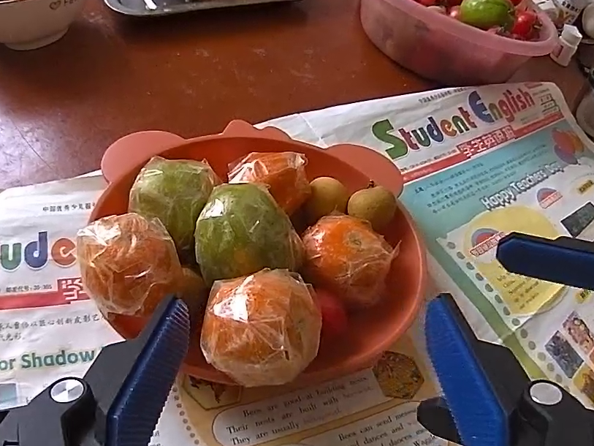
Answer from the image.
Of the white bowl at <31, 22> and the plastic-wrapped orange at <347, 256>, the smaller one in real life is the plastic-wrapped orange.
To reach the white bowl at <31, 22>, the plastic-wrapped orange at <347, 256> would have to move horizontally in the image, toward the left.
Measured against the white bowl at <31, 22>, the orange bowl at <379, 326> falls to the right in the image.
